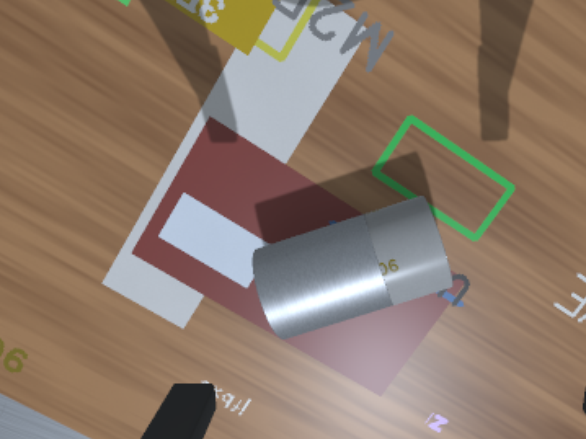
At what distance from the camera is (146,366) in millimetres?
213

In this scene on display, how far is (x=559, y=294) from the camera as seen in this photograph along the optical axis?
19.1 centimetres

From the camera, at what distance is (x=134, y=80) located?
0.190 metres

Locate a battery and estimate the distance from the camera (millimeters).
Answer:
(351, 268), 163 millimeters

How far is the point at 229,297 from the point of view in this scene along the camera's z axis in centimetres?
20.4

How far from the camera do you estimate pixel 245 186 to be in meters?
0.194

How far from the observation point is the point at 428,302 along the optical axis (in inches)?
7.74

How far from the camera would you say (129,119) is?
7.59 inches

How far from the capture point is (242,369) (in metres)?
0.210
